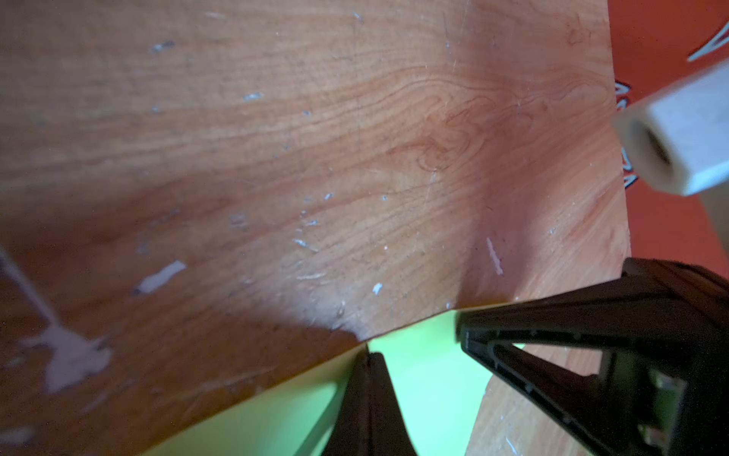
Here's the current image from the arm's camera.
Input: How far does the surface at 464,434 lie from the point of view of this shot, in cm?
Output: 13.6 centimetres
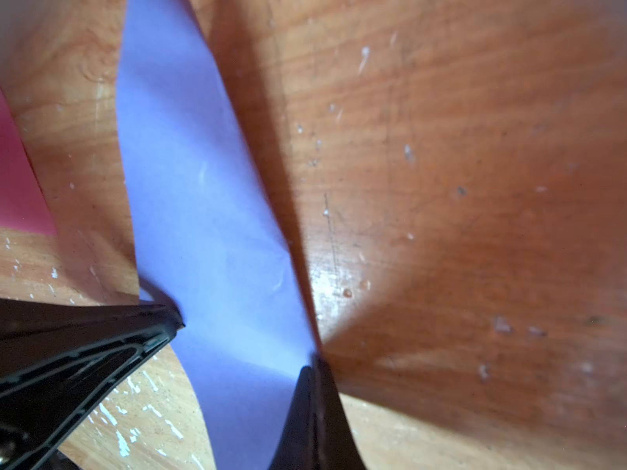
Input: How far does the paper at 199,204 lie from the point of view of this shot, in cm?
Output: 9.2 centimetres
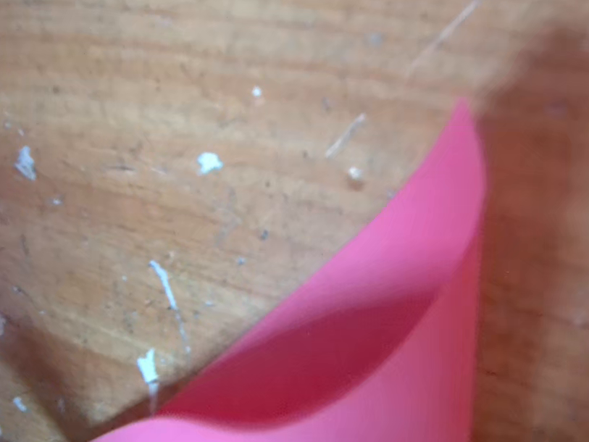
Input: How far does the surface at 545,187 lie from the point of view of this shot, in cm?
Output: 6.8 centimetres
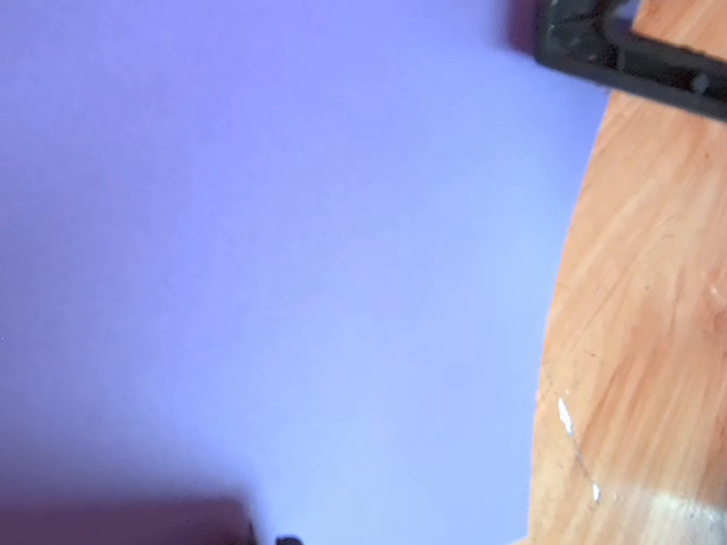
Input: How far does the sheet at 230,183 lie from the point of view of this shot, in cm?
Output: 9.1 centimetres
